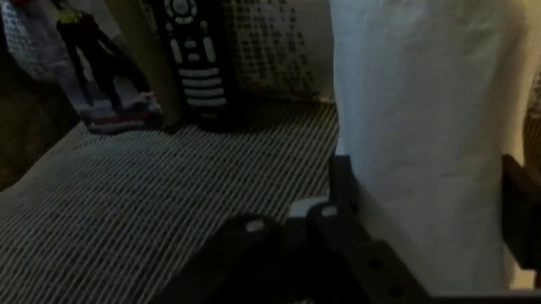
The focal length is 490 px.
Could you estimate how much farther point <43, 125> is from the camera than point <50, 36>, in millimeters? Tell me briefly. Seen from the camera, point <43, 125> lies further off than point <50, 36> by about 141 mm.
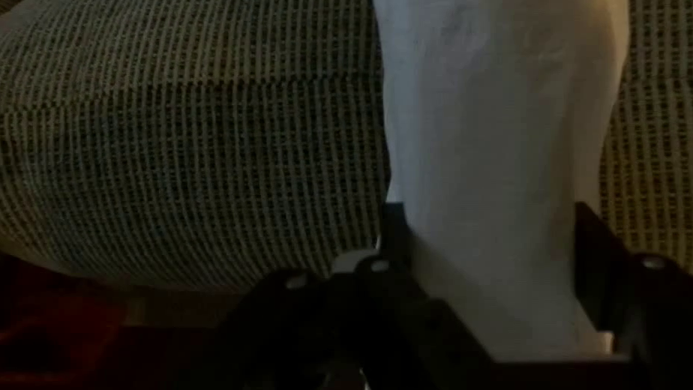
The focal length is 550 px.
Could you estimate how much farther point <507, 76> is from the camera than point <442, 387>, in millimeters? Tell me briefly. Seen from the camera, point <507, 76> lies further off than point <442, 387> by about 59 mm.
